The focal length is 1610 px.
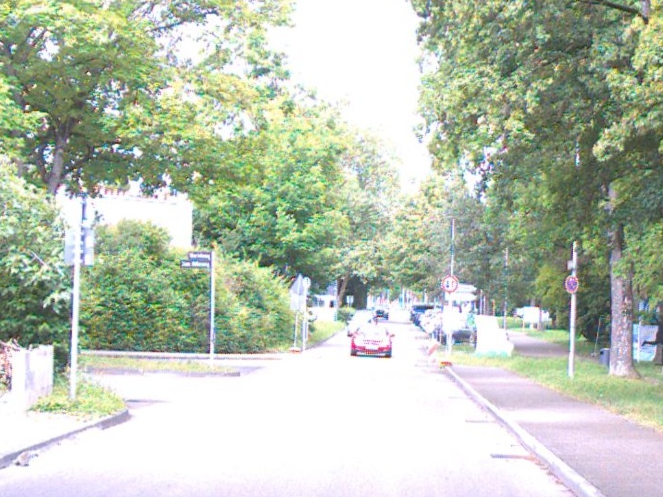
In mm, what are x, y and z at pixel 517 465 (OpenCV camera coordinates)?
(2050, 2274, 17619)

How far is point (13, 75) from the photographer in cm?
4020

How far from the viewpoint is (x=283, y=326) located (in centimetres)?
6606

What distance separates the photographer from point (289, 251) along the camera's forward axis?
257 ft

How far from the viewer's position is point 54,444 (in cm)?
1830

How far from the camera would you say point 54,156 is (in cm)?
4465

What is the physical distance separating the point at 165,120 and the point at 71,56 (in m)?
2.89

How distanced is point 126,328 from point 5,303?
26.1 meters

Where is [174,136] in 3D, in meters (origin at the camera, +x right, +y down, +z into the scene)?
(-3.71, -2.52, 38.87)

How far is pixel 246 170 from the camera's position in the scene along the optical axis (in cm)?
4400

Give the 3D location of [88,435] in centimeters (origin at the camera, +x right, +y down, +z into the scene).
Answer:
(-296, 219, 1991)

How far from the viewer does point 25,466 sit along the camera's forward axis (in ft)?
53.4

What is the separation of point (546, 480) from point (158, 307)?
1521 inches

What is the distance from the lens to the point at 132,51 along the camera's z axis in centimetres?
3856

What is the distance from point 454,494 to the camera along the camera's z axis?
1452 cm
